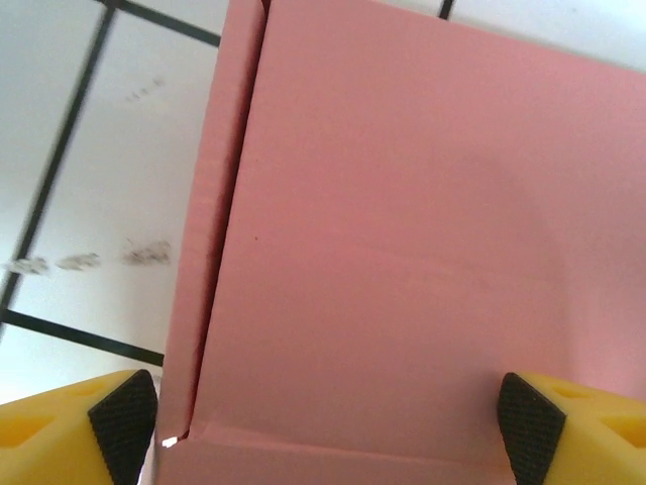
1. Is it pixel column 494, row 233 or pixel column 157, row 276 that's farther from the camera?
pixel column 157, row 276
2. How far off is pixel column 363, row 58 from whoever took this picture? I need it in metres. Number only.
0.089
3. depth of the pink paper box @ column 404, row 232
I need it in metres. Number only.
0.088
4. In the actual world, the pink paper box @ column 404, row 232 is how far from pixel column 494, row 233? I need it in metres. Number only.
0.022
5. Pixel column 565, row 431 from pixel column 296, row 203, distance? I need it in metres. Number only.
0.065
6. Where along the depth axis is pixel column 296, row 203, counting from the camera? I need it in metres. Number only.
0.086
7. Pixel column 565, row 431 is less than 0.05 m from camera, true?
No.
